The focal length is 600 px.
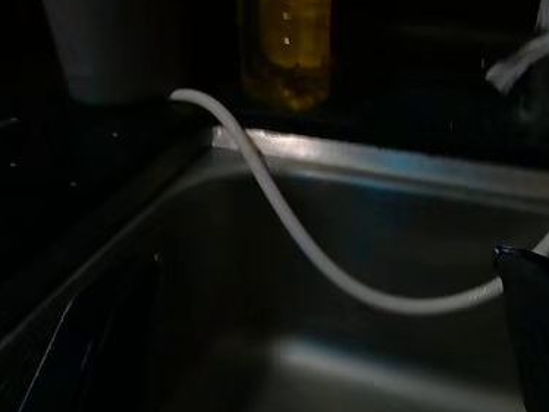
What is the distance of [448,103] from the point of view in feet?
1.579

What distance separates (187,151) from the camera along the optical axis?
0.475 m

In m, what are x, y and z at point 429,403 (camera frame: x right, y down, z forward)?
(0.127, 0.162, 0.498)

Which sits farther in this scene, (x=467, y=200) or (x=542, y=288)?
(x=467, y=200)

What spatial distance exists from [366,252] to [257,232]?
0.088 meters

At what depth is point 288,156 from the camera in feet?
1.559

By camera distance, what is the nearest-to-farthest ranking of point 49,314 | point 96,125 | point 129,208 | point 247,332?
point 49,314 → point 129,208 → point 96,125 → point 247,332

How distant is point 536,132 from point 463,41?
0.096 metres

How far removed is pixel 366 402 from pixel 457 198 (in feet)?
0.626

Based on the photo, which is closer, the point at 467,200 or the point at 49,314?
the point at 49,314

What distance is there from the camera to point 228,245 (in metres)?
0.476

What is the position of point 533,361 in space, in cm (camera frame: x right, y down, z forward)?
(4.1, 2.4, 9.4)

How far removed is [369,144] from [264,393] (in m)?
0.229

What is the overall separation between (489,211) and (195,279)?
0.746 feet

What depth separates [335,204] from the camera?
0.470 meters

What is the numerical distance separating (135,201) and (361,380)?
247mm

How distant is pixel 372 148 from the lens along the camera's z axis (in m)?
0.458

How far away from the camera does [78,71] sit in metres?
0.483

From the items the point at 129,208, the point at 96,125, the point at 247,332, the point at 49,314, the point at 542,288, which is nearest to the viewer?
the point at 542,288

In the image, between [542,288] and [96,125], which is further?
[96,125]

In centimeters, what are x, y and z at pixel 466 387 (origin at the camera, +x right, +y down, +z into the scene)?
(15.8, 14.9, 49.7)

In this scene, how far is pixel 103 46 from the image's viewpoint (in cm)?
46.6

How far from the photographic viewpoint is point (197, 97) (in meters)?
0.488
